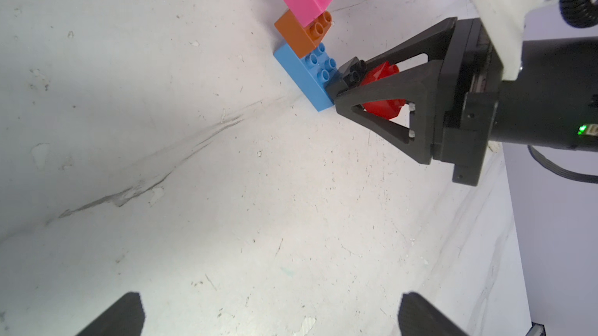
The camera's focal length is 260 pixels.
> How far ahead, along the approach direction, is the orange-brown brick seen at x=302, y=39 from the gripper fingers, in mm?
About 152 mm, forward only.
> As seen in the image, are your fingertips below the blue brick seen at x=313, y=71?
Yes.
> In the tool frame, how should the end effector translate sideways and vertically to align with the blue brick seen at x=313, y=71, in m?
Move 0.031 m right and 0.051 m up.
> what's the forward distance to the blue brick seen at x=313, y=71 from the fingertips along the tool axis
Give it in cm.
16.2 cm in the pointing direction.
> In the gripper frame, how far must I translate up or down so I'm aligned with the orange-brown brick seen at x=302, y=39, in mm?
Go 75 mm up.
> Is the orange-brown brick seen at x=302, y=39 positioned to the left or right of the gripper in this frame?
Pretty sure it's right.
